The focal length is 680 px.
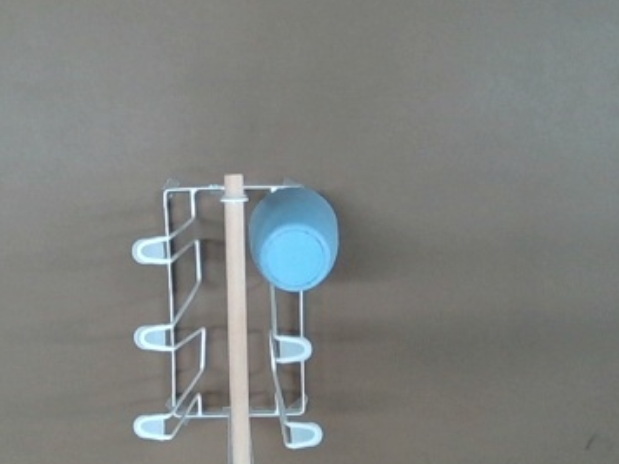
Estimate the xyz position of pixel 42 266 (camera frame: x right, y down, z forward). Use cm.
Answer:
(-26.4, 3.4, 64.1)

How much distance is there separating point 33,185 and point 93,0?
7.20 inches

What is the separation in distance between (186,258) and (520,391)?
0.36 m

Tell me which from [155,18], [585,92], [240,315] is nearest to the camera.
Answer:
[240,315]

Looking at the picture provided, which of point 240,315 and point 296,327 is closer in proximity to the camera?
point 240,315

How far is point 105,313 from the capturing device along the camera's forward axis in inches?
25.67

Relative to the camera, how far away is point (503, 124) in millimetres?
676

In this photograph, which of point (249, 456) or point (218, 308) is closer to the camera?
point (249, 456)

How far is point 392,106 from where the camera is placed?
26.10 inches

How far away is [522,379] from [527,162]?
0.22 meters

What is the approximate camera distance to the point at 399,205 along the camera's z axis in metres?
0.67

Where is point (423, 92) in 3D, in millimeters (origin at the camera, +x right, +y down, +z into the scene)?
(105, -131, 665)

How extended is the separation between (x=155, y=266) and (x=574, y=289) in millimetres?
415

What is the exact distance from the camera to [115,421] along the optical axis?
2.175ft

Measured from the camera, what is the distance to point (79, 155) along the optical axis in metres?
0.64

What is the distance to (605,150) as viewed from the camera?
0.69m

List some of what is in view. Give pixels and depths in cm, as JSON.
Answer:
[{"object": "cup", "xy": [292, 235], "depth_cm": 50.1}, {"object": "holder", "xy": [239, 344], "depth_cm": 49.1}]

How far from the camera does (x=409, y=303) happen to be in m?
0.68
